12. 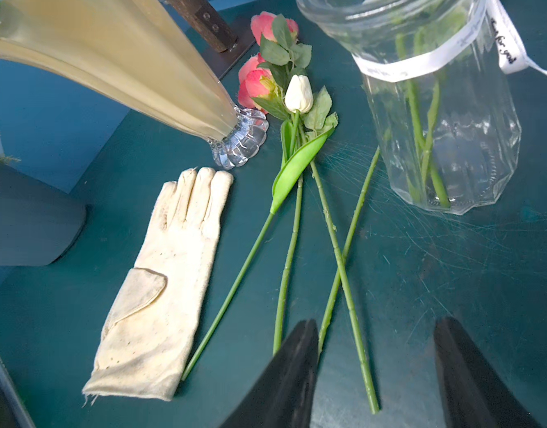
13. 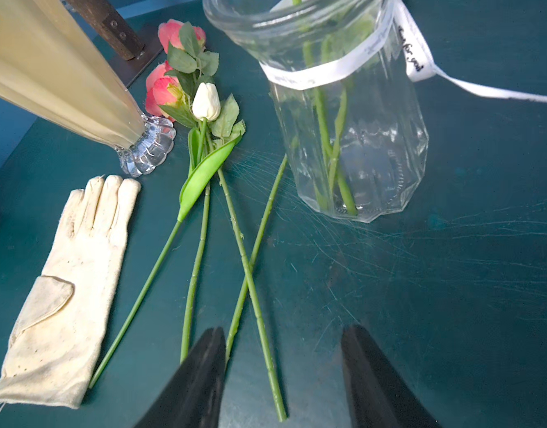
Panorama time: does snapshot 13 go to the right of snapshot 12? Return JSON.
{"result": "yes"}
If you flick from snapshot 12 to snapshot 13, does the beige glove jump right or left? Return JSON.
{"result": "left"}
